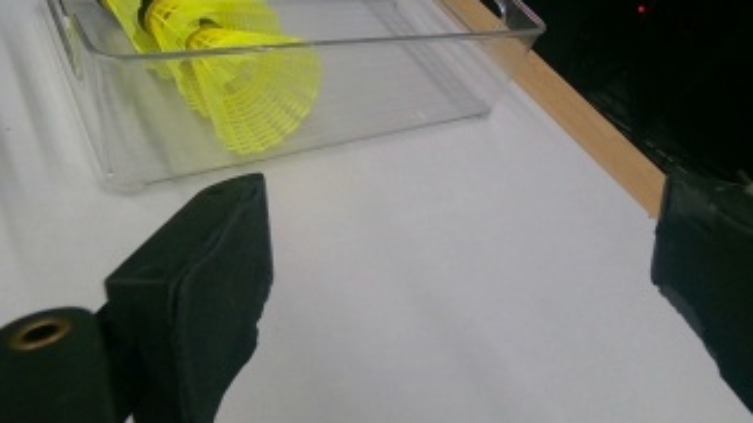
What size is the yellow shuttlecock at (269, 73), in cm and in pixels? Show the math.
True span ≈ 5.1 cm
Opposite edges: (206, 97), (317, 57)
Span in the image = √((317 - 206)² + (97 - 57)²) = 118 px
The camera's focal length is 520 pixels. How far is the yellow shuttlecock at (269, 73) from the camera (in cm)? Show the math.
Depth = focal length · true span / span in the image = 520 · 5.1 / 118 = 22.5 cm
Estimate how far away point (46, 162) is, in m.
0.231
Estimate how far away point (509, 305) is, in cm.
27.2
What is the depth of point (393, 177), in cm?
30.5
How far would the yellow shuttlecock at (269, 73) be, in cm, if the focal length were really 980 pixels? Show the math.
Depth = focal length · true span / span in the image = 980 · 5.1 / 118 = 42.4 cm
